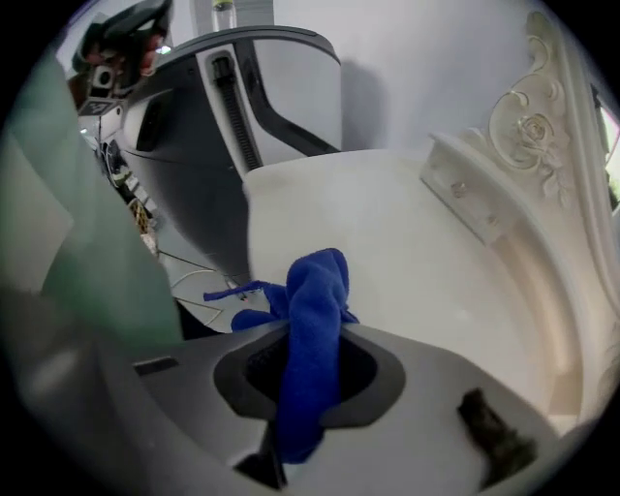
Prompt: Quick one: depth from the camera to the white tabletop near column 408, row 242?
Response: Roughly 6 in from the viewpoint.

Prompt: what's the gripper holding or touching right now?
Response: it looks like it has a bunched-up blue cloth in its opening.

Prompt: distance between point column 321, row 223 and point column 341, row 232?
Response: I'd say 1 in.

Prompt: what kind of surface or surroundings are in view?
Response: there's a smooth white surface indoors, next to a plain pale wall and an ornate cream frame.

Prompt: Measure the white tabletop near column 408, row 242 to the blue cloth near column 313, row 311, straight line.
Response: They're about 6 in apart.

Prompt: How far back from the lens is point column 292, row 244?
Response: Somewhere near 7 in.

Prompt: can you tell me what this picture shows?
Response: a round fisheye view of a grey gripper with a blue cloth, in front of a white surface with a carved cream frame on the right and a grey and white machine-like object behind.

